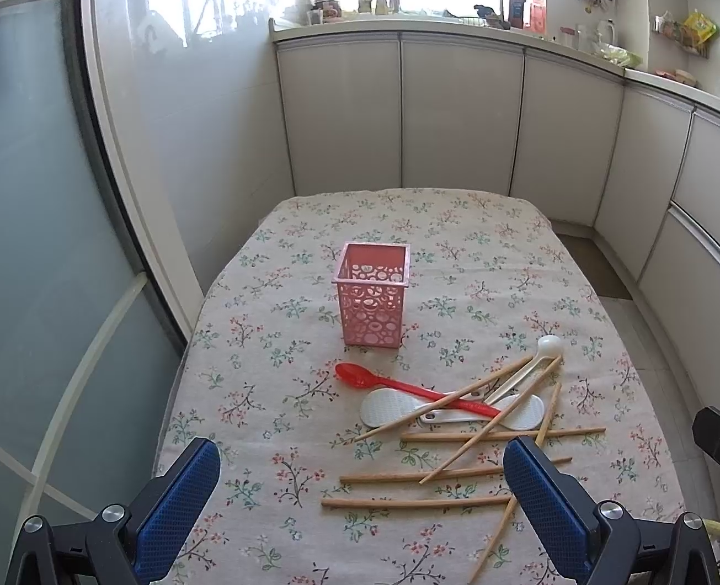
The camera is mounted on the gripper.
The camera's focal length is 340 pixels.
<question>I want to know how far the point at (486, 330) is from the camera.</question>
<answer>The depth is 16.6 in.</answer>
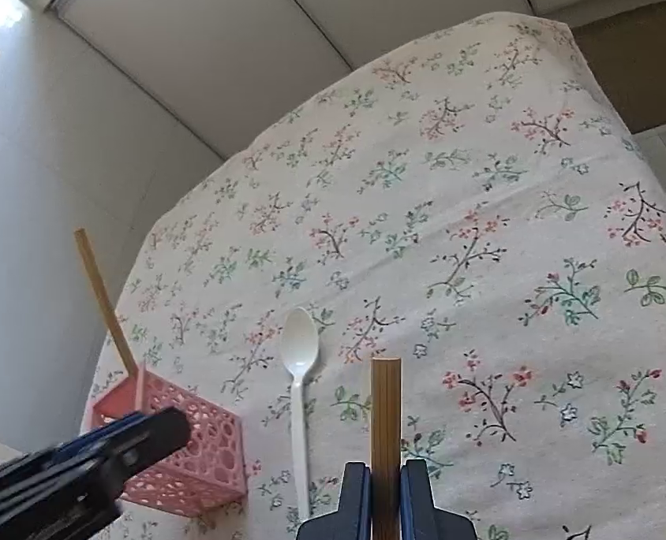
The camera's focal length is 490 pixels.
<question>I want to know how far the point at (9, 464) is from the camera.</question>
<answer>The depth is 7.1 in.</answer>
